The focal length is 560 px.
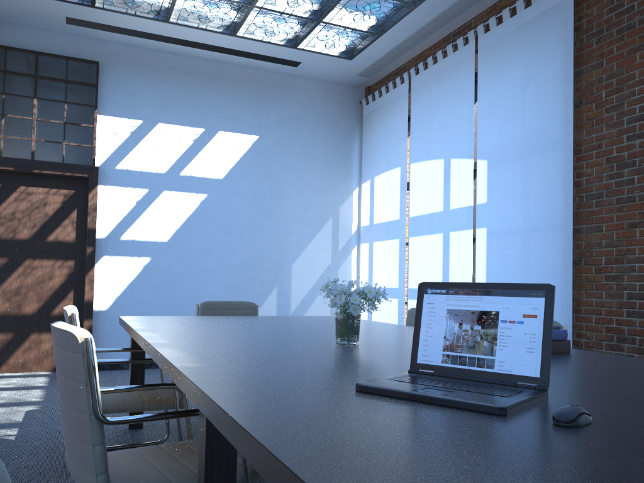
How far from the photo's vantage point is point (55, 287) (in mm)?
6554

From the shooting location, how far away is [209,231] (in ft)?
23.8

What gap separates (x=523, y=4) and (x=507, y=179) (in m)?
1.61

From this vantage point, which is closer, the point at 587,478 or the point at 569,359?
the point at 587,478

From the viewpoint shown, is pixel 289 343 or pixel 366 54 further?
pixel 366 54

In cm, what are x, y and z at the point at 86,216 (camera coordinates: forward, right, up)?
(671, -284, 57)

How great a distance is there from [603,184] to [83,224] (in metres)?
5.58

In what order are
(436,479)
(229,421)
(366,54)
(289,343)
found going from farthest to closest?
(366,54), (289,343), (229,421), (436,479)

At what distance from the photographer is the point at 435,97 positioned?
6421mm

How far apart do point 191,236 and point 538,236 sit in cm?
423

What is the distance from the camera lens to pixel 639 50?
4.15m

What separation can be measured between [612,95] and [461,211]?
6.27ft

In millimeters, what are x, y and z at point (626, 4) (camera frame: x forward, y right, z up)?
(4265, 2332, 1983)

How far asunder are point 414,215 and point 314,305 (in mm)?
2001

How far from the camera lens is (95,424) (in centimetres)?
173

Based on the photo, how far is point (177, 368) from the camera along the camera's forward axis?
5.61 feet

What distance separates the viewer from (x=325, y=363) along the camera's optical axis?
1.90 metres

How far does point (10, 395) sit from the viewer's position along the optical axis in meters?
5.11

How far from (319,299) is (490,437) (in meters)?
6.86

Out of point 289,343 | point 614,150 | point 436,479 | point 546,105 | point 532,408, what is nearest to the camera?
point 436,479

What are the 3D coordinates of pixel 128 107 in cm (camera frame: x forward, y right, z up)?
(688, -239, 193)

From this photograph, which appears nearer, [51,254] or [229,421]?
[229,421]

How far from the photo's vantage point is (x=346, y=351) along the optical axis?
2.24 meters
